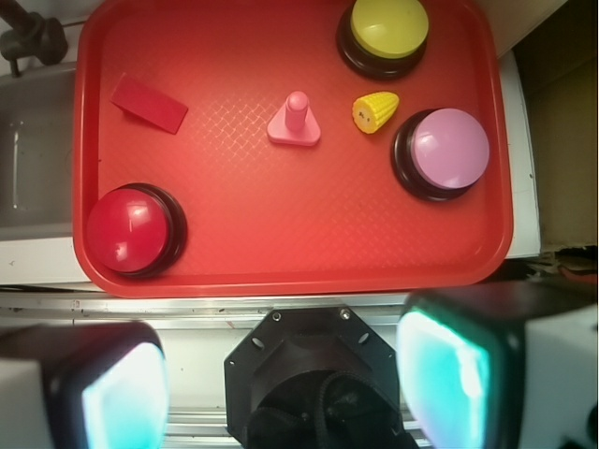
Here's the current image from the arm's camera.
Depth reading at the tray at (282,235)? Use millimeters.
The tray at (282,235) sits about 292 millimeters away.
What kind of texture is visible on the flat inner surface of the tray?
A fine, raised crosshatched texture
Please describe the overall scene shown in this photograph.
A red tray seen from above holds three round domed buttons with dark bases, coloured red, yellow and pink, along with a red rectangular block, a pink triangular piece with a peg, and a small yellow corn-like toy. A grey sink basin with a faucet is partly visible at the left. Dark gripper parts with glowing blue-green surfaces appear along the lower edge.
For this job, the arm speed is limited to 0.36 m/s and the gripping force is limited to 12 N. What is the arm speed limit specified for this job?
The arm speed limit is 0.36 m/s.
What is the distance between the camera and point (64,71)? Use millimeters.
318 millimeters, roughly.
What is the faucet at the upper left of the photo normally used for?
It is normally used to dispense and control the flow of water.
